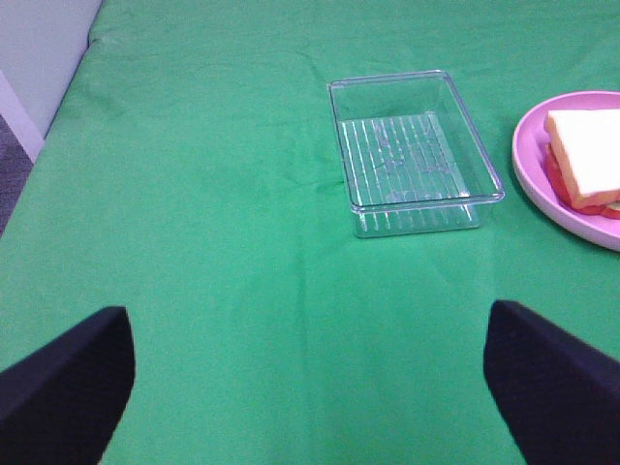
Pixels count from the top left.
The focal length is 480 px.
What lateral offset do the fingertips have to make up to be aligned with the plate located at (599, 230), in centimeters? -> 24.8 centimeters right
Teleop check — nudging the hand 49 centimeters forward, would it still be short of the plate? (Y/N) -> N
